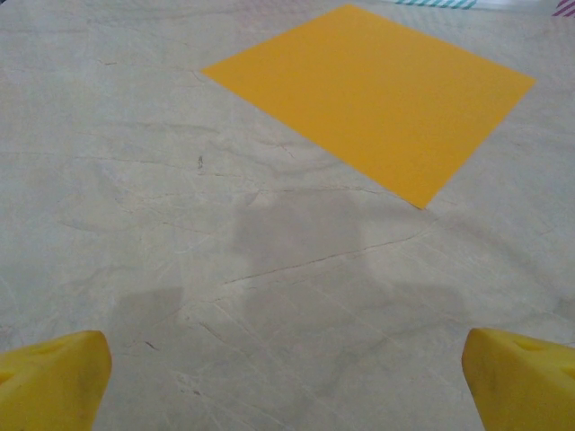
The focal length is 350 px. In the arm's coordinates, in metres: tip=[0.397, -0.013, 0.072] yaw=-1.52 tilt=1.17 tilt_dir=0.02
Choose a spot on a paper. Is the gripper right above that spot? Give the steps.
Paper: at (402, 103)
Spot straight below the gripper: (275, 402)
Error right in the image ≈ 0.092 m
Error up in the image ≈ 0.200 m
Image right, in the arm's axes = (cos(yaw), sin(yaw)) = (cos(-1.52), sin(-1.52)) = (0.051, -0.999)
Image up, in the arm's axes = (-sin(yaw), cos(yaw)) = (0.999, 0.051)
Move = error right × image right + error up × image up = 0.092 × (0.051, -0.999) + 0.200 × (0.999, 0.051) = (0.204, -0.082) m
Goal = tip + move = (0.397, -0.013) + (0.204, -0.082) = (0.601, -0.095) m
Distance to move = √(0.204² + (-0.082)²) = 0.220 m
Lined up (within 0.02 m)? 0.220 ≥ 0.02, so no
